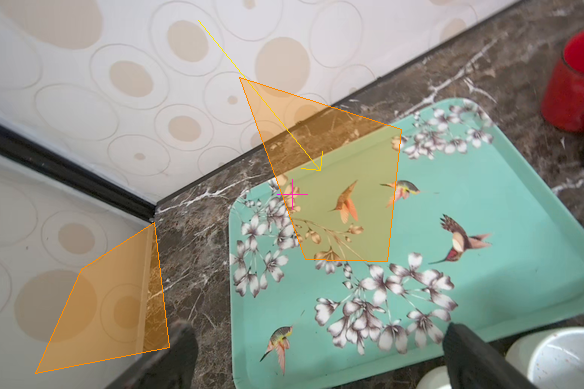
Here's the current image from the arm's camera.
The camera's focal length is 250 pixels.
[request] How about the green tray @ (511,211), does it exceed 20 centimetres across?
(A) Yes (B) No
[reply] (A) Yes
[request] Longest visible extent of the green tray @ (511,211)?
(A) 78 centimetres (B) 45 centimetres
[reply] (B) 45 centimetres
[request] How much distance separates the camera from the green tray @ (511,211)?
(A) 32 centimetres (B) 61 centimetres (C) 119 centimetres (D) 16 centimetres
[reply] (A) 32 centimetres
